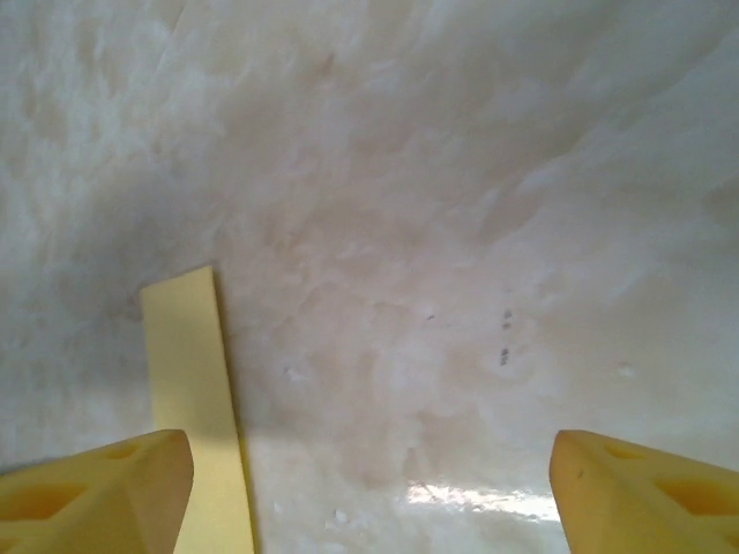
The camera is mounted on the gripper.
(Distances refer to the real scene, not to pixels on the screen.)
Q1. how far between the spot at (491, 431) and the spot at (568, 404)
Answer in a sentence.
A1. Taking depth into account, the spot at (491, 431) and the spot at (568, 404) are 0.032 m apart.

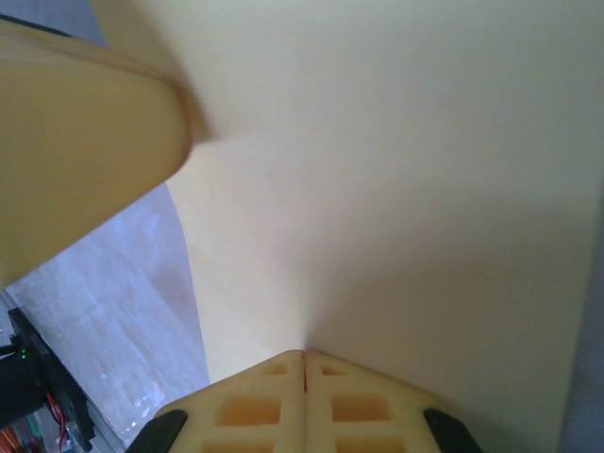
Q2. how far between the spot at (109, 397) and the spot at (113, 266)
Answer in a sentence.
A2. Taking depth into account, the spot at (109, 397) and the spot at (113, 266) are 0.140 m apart.

